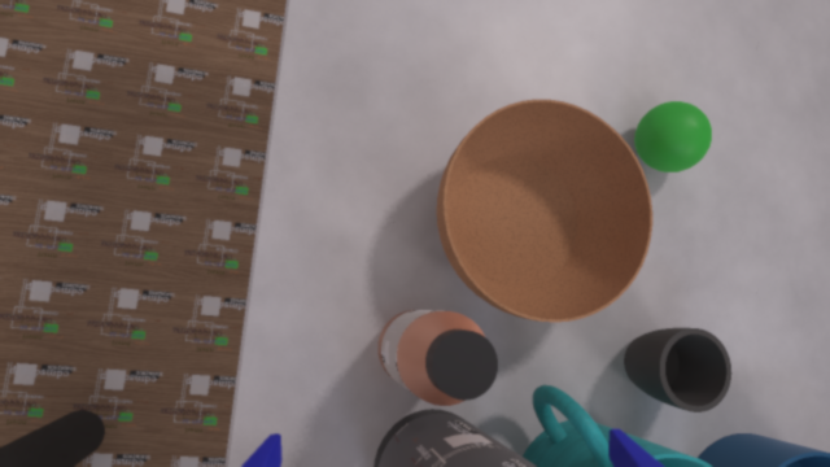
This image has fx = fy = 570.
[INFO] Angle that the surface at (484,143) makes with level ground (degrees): 60 degrees
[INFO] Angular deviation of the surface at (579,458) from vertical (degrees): 1 degree
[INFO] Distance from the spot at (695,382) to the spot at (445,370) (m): 0.203 meters
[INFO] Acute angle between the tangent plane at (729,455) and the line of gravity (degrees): 1 degree
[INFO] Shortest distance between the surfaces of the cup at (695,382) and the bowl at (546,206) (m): 0.045 meters
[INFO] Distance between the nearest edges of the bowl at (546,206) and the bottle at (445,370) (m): 0.017 meters
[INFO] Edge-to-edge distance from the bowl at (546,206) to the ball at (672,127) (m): 0.036 meters
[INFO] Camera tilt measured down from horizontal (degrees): 76 degrees
